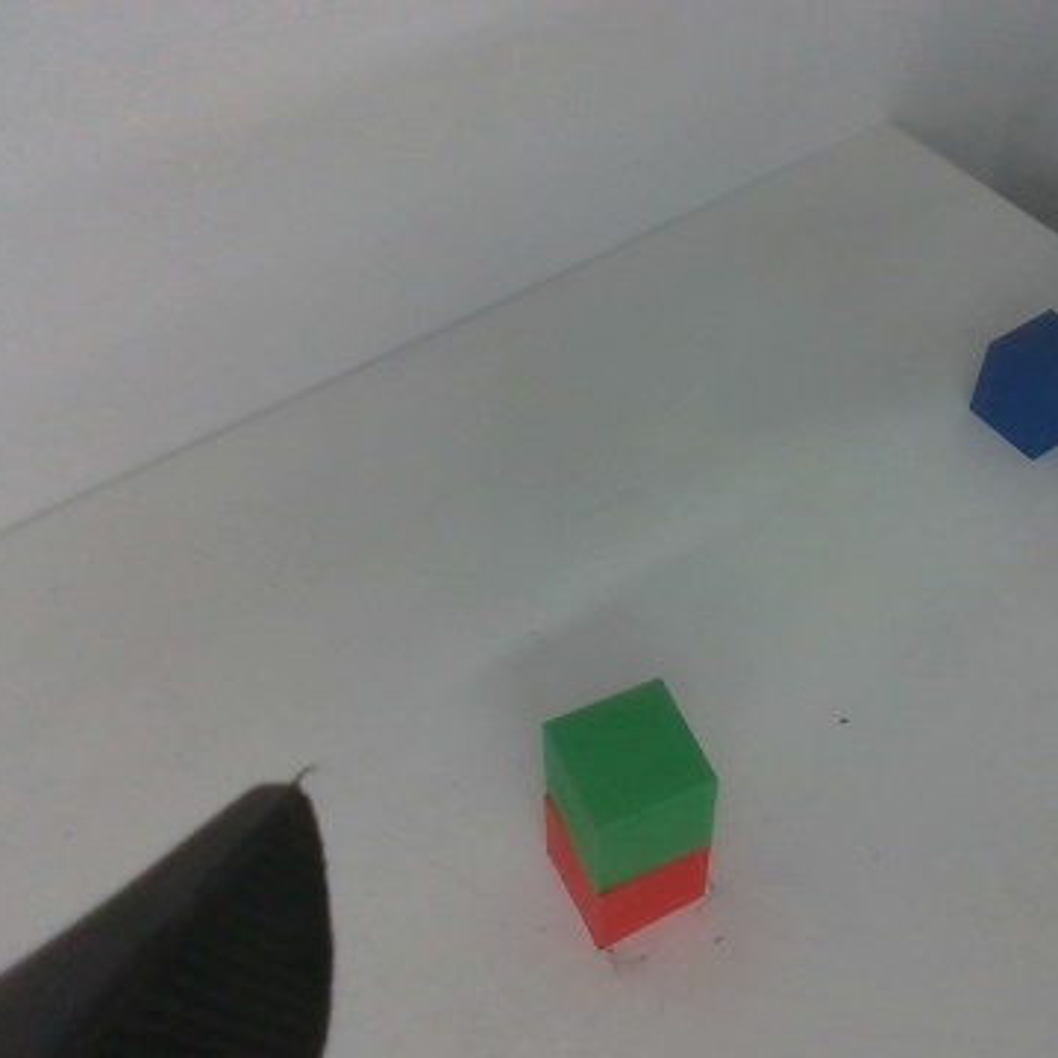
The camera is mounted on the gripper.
1. Seen from the camera, in which direction would pushing the green cube @ x=624, y=762 sideways first bring it nearer to the blue cube @ x=1044, y=380: right or left?
Right
2. A horizontal line sweeps down the photo from the top edge. Which of the green cube @ x=624, y=762 or the blue cube @ x=1044, y=380 does it touch first?
The blue cube
3. For a person standing opposite the camera and facing it, which side of the green cube @ x=624, y=762 is the blue cube @ x=1044, y=380 on from their point of view, right or left?
Left
